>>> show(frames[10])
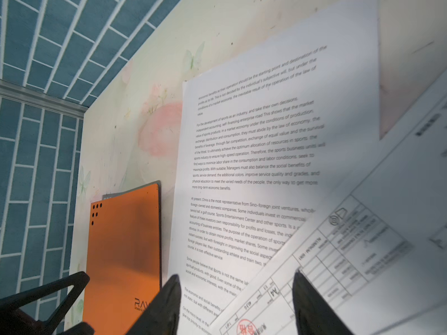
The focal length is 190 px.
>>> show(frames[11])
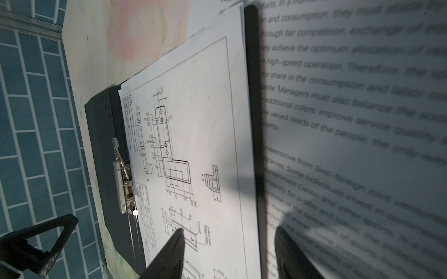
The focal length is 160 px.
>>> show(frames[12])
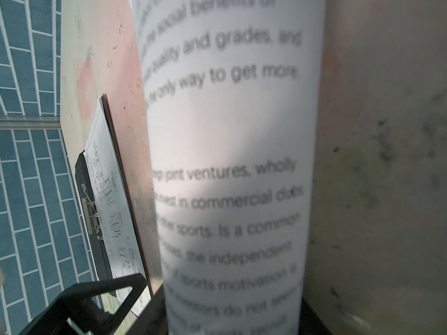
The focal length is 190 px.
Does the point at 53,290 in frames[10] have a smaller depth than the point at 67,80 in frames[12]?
Yes.
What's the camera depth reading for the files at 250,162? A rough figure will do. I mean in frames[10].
17 centimeters.
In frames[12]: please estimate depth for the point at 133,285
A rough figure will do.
18 centimeters.
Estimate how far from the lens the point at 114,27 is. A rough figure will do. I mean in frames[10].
39 centimeters.
